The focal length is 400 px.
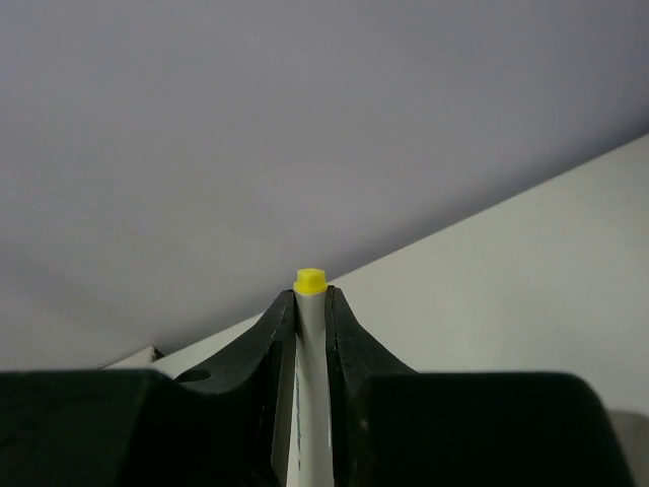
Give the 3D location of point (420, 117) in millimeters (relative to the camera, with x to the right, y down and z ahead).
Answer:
(86, -118, 365)

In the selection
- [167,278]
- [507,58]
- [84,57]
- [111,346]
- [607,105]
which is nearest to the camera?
[84,57]

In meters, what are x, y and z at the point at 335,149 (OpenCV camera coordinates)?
(0.008, -0.091, 0.376)

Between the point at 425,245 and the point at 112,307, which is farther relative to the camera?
the point at 112,307

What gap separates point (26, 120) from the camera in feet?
1.113

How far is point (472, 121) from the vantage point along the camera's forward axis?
0.370m

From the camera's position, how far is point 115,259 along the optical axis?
428mm

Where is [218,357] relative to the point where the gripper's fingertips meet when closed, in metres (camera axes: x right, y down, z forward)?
(-0.018, 0.005, -0.063)

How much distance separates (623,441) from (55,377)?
10.79 inches

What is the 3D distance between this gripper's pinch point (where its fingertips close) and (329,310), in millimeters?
31

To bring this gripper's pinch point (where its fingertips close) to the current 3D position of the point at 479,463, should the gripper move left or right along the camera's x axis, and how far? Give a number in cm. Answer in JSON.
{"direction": "right", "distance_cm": 1.6}

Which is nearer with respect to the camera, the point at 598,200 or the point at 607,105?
the point at 598,200

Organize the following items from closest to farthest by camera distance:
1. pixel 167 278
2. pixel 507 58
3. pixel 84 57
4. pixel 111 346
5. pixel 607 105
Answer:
pixel 84 57, pixel 507 58, pixel 607 105, pixel 167 278, pixel 111 346

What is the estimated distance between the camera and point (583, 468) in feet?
0.094

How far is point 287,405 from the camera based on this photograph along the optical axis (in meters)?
0.102

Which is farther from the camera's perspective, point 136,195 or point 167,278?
point 167,278

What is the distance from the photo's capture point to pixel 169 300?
1.536ft

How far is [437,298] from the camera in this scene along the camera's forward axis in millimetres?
349

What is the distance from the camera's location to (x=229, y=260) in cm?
44.0

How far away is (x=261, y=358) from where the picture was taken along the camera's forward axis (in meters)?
0.083

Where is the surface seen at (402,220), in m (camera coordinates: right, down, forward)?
(0.080, -0.027, 0.427)

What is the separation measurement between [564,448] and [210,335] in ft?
1.680

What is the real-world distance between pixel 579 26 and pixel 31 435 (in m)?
0.429

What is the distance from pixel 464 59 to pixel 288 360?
326 millimetres

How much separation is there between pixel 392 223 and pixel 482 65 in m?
0.169

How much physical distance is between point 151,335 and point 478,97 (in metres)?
0.453

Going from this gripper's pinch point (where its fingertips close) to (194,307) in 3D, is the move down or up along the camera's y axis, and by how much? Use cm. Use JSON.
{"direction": "down", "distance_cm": 5.4}
